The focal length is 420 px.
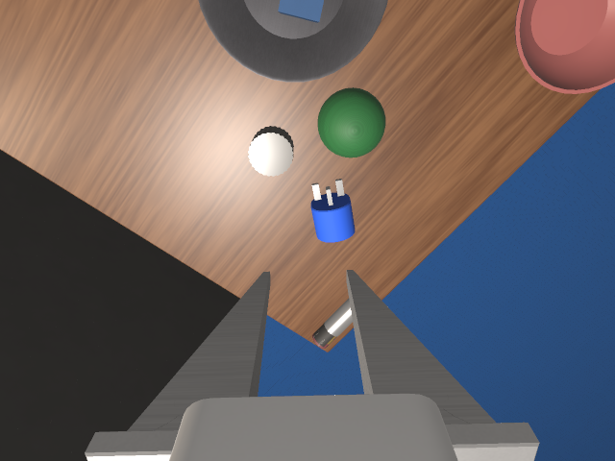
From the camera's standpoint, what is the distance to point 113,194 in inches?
15.97

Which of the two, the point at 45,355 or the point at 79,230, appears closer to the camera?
the point at 45,355

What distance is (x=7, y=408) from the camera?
50.2 centimetres

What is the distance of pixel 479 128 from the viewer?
1.259ft

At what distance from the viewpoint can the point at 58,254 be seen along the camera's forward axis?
0.73 metres

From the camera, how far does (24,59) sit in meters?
0.35

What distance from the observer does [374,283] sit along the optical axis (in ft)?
1.49

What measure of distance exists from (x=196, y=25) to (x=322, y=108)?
0.406ft

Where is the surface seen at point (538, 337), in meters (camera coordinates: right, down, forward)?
(0.814, 0.378, 1.482)

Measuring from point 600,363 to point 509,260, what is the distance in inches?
23.83

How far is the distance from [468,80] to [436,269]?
41.74 inches

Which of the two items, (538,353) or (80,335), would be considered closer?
(80,335)

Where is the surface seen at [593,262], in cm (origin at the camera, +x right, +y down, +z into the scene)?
(92.1, 10.4, 135.5)

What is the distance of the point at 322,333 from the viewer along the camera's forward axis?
459 millimetres

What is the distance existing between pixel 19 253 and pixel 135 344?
0.24 metres

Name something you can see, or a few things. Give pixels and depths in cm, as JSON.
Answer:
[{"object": "bowl", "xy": [567, 43], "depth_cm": 35.1}, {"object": "plug", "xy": [332, 214], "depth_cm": 36.9}, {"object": "ball", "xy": [351, 122], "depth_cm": 32.4}, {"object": "cap", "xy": [271, 151], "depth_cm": 36.2}, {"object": "battery", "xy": [333, 326], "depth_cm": 45.3}]

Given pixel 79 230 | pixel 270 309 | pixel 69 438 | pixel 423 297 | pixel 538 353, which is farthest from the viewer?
pixel 538 353

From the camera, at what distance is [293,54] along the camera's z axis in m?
0.34
